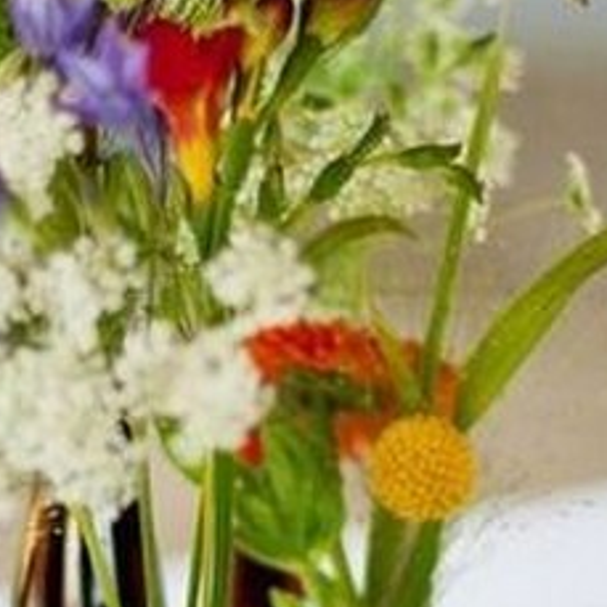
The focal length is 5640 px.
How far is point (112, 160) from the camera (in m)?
1.351
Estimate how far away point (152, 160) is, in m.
1.318
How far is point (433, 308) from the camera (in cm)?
150.2
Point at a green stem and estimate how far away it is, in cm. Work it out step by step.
Pixel: (459, 221)
Edge pixels: (422, 404), (496, 43)
Size in the image = √((496 - 422)² + (404 - 43)²) = 369 px
Actual size ≈ 9.8 cm
Depth = focal length × actual size / size in the image = 5640 × 9.8 / 369 = 149.8 cm
